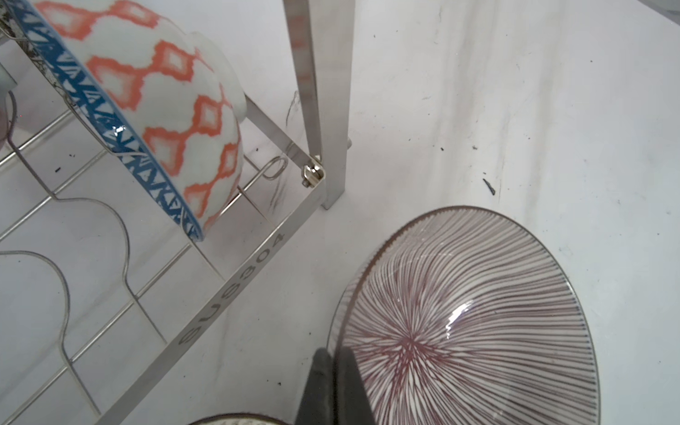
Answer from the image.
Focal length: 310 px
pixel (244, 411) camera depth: 189 millimeters
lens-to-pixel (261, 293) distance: 206 millimeters
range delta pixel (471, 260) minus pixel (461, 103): -94 millimeters
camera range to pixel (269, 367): 195 millimeters
